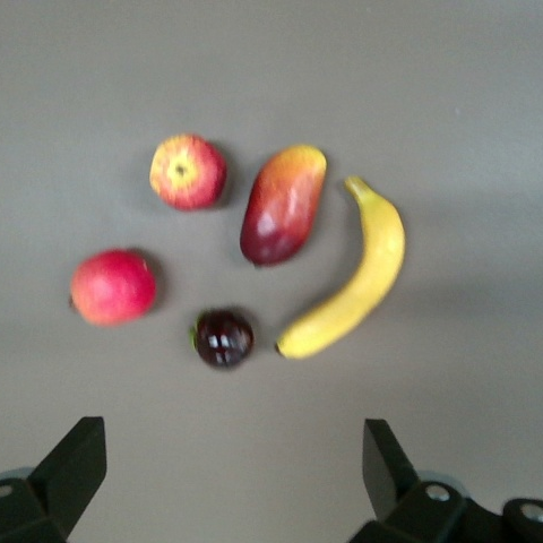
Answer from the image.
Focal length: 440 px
<question>Keeping the plain pinkish-red round fruit seen at [113, 287] visible while masking the small dark round fruit seen at [221, 333], from which side of the image should a card slide in: right or left?
A. right
B. left</question>
<answer>A</answer>
<question>If the banana slides right in the image, does the sideways gap between it and the apple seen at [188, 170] get smaller?
A. no
B. yes</question>
<answer>A</answer>
<question>If something were placed exactly halfway between the small dark round fruit seen at [221, 333] and the banana, would it appear to the left of the small dark round fruit seen at [221, 333]?
A. yes
B. no</question>
<answer>B</answer>
